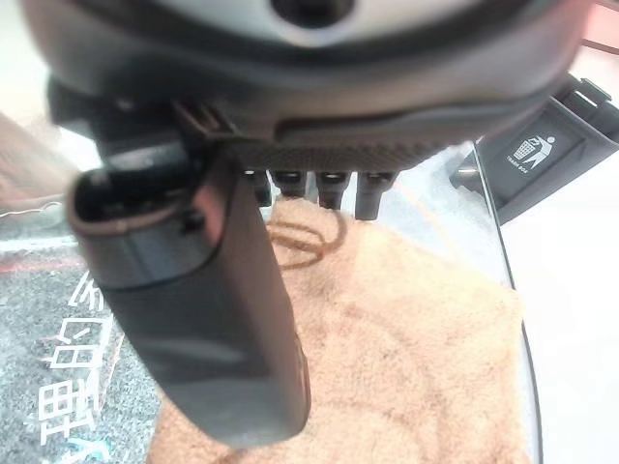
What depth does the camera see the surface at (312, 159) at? 7.5 centimetres
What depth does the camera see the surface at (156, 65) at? 4.8 centimetres
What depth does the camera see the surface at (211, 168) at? 6.1 centimetres
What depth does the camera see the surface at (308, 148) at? 6.8 centimetres
